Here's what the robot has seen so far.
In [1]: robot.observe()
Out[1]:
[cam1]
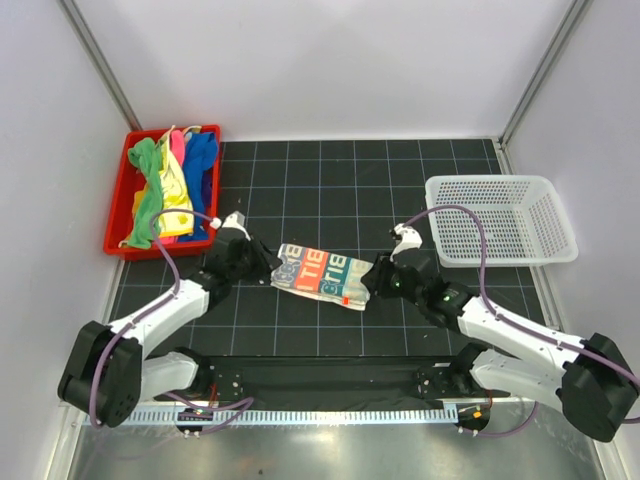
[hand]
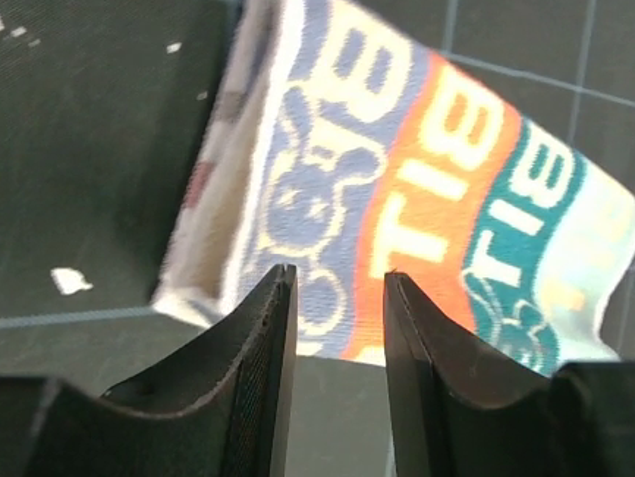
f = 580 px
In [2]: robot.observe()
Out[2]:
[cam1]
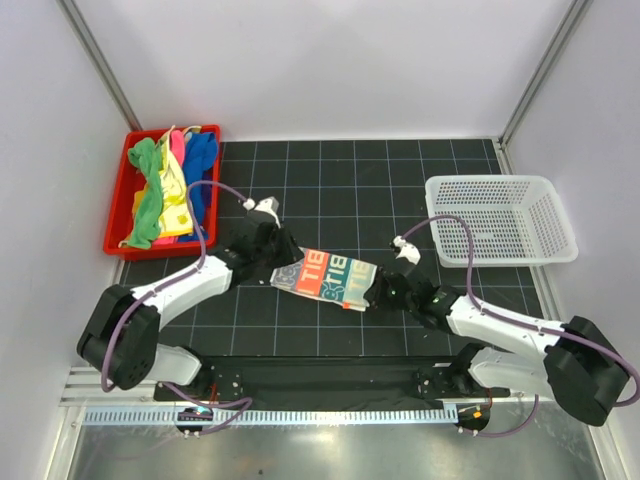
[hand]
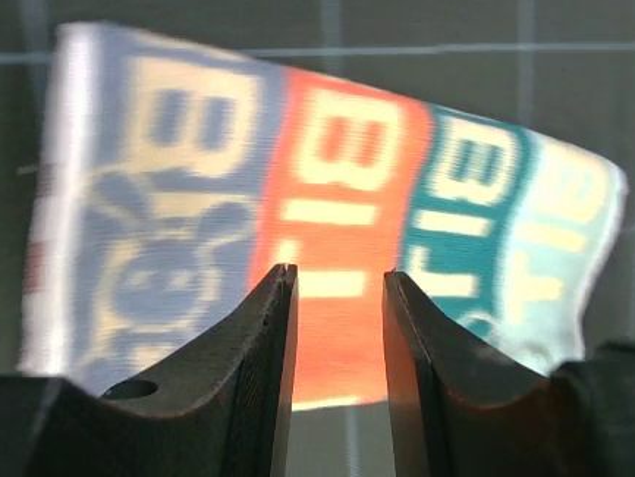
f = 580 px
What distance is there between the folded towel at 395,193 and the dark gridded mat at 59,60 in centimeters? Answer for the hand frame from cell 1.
12.5 cm
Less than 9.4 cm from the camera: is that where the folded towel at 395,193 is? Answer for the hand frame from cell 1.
No
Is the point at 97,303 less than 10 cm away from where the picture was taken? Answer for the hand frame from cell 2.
No
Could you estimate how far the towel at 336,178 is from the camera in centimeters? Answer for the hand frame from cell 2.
21.2 cm
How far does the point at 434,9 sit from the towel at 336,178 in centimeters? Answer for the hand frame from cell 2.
9.5 cm
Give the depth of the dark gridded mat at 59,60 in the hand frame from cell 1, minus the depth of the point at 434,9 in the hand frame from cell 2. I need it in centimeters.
-7.4 cm
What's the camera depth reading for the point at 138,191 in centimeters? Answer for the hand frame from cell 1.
19.1 cm
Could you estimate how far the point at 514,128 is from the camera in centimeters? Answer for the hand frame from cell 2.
24.8 cm
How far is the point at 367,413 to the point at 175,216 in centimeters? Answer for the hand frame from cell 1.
13.5 cm
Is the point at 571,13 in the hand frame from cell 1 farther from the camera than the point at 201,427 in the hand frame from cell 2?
Yes
